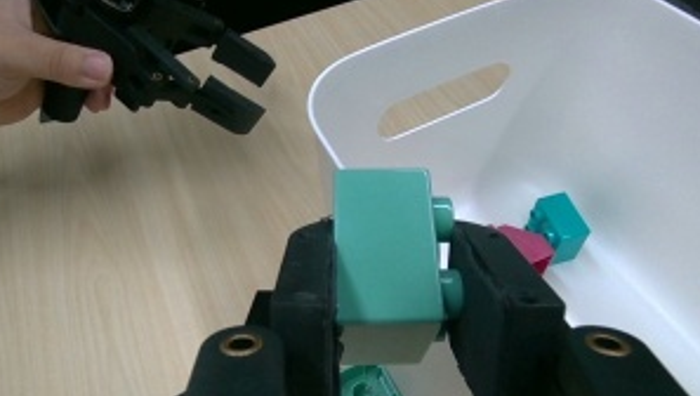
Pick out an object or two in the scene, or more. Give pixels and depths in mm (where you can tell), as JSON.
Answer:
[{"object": "mint-green brick", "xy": [385, 258], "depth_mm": 95}, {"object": "magenta brick", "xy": [524, 248]}, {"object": "teal brick", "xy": [559, 227], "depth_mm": 297}]

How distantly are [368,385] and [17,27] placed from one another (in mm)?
268

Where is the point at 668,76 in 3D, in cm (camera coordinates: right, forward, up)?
(15.4, 25.1, 5.9)

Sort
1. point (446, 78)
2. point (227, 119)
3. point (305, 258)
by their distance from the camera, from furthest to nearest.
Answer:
point (227, 119), point (446, 78), point (305, 258)

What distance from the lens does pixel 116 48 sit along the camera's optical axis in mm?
276

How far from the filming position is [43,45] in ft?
0.894

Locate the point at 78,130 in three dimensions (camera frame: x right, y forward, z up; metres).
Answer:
(-0.219, 0.415, 0.054)

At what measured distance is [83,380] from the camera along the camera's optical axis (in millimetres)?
288

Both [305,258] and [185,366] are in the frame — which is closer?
[305,258]

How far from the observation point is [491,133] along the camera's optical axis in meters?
0.319

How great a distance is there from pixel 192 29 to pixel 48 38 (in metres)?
0.091

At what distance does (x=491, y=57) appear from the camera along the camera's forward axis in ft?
0.885

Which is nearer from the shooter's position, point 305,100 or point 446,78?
point 446,78

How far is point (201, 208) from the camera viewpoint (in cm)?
36.3

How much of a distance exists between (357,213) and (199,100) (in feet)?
0.747

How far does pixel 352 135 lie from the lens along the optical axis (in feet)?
0.833

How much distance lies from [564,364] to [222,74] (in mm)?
429

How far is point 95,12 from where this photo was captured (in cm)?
27.2
